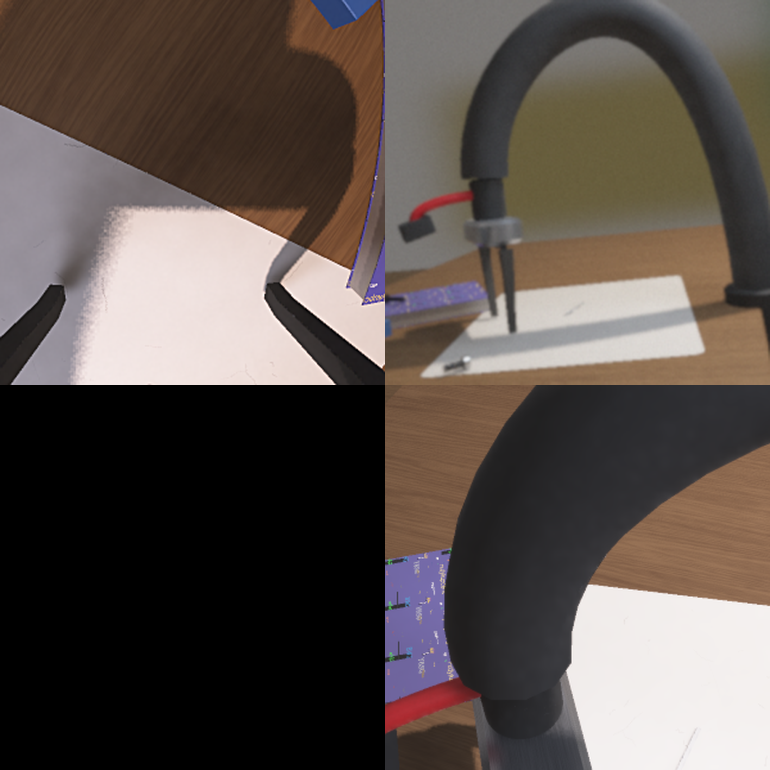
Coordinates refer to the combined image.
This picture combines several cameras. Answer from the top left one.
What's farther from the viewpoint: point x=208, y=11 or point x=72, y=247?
point x=72, y=247
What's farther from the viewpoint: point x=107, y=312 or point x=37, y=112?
point x=107, y=312
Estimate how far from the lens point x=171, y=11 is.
11.8 centimetres
